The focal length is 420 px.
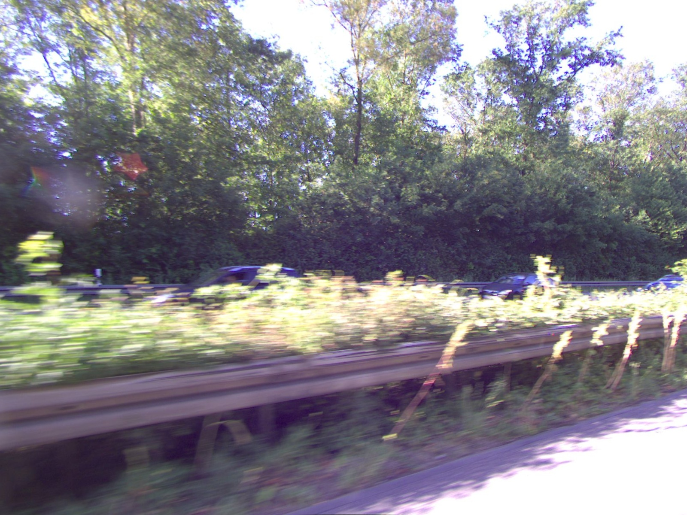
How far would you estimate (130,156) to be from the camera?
17880mm

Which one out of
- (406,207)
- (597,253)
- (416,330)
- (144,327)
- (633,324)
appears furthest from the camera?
(597,253)

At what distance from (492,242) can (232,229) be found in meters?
17.5

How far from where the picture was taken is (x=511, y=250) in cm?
3017

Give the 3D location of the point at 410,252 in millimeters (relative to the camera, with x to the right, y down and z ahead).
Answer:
(4113, -298, 25670)

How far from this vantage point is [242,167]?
29539 millimetres

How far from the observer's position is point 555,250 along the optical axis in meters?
32.3

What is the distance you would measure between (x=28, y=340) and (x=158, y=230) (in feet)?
33.6

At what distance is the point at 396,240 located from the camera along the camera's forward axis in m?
25.2

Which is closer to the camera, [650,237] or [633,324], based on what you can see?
[633,324]

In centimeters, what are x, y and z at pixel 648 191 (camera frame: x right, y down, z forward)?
(2954, -612, 4030)

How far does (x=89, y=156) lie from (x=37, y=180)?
4419mm

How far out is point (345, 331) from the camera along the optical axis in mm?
3528

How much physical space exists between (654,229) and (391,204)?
3111 centimetres

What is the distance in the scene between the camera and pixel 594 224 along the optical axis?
32577 mm

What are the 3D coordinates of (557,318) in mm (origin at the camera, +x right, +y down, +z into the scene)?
(2583, 710, 5043)

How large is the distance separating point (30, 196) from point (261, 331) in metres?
19.5

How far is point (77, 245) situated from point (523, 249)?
27.7m

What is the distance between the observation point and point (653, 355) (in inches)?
233

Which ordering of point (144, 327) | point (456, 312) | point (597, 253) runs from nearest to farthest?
1. point (144, 327)
2. point (456, 312)
3. point (597, 253)

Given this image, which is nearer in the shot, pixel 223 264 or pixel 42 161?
pixel 42 161

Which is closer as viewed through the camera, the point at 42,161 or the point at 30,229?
the point at 42,161

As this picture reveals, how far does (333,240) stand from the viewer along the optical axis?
23766mm
